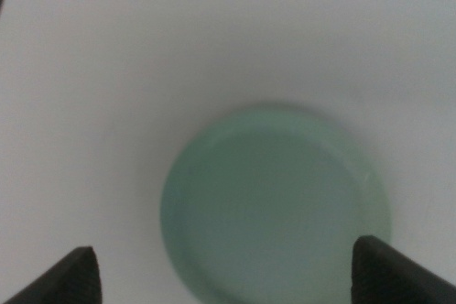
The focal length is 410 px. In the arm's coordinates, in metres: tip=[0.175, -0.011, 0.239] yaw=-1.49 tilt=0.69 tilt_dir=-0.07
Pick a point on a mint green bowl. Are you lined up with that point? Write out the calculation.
Mint green bowl: pixel (275, 215)
Spot straight below the gripper: (192, 291)
Error right in the image: about 0.072 m
Error up in the image: about 0.060 m
Image right, in the arm's axes = (cos(yaw), sin(yaw)) = (cos(-1.49), sin(-1.49)) = (0.081, -0.997)
Image up, in the arm's axes = (-sin(yaw), cos(yaw)) = (0.997, 0.081)
Move = error right * image right + error up * image up = 0.072 * (0.081, -0.997) + 0.060 * (0.997, 0.081) = (0.066, -0.067) m
New position = tip + move = (0.175, -0.011) + (0.066, -0.067) = (0.241, -0.078) m
Length of the move = sqrt(0.066^2 + (-0.067)^2) = 0.094 m
Lined up (within 0.02 m)? 0.094 >= 0.02, so no
